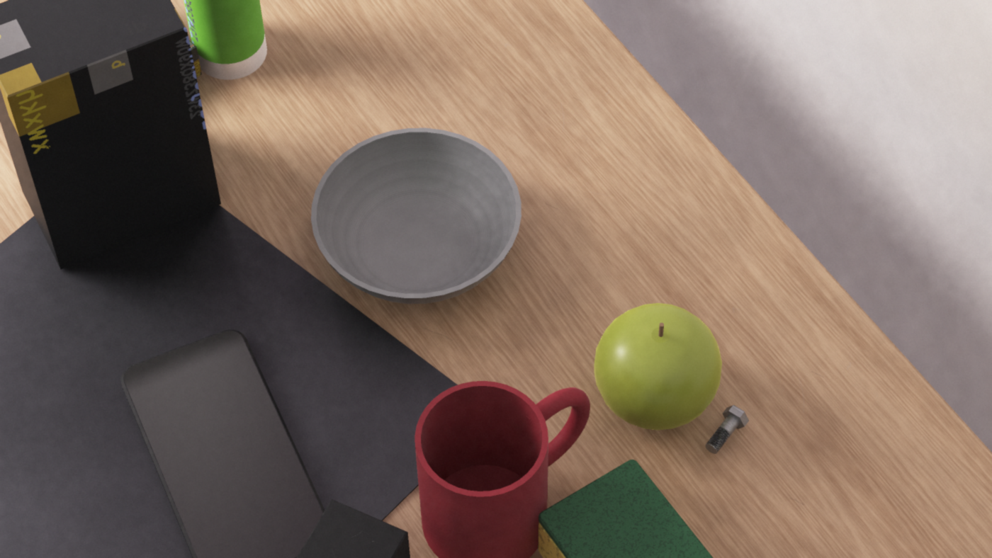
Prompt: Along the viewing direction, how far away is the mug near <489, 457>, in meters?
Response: Approximately 1.18 metres.

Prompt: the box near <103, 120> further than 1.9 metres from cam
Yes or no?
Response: no

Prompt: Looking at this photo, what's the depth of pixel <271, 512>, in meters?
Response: 1.17 metres.

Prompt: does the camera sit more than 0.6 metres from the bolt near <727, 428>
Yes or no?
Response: yes

